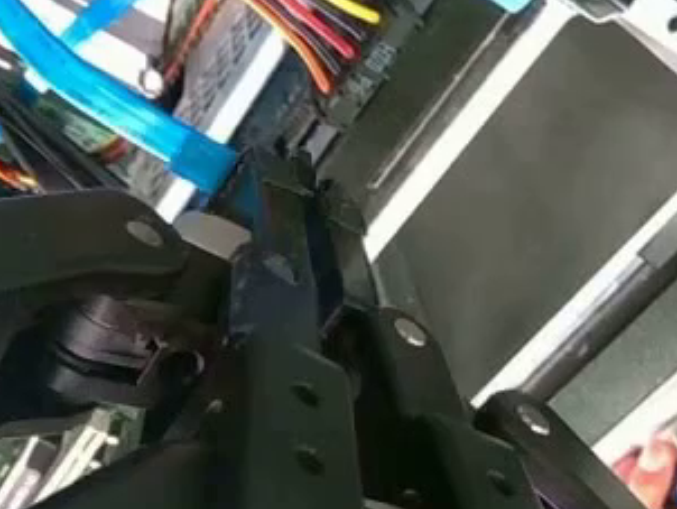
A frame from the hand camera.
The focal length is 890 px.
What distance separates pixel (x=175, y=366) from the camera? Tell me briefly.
Maybe 111 mm.

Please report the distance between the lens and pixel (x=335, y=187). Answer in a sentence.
I'd estimate 156 mm.

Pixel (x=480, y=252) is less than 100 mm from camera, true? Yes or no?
No.

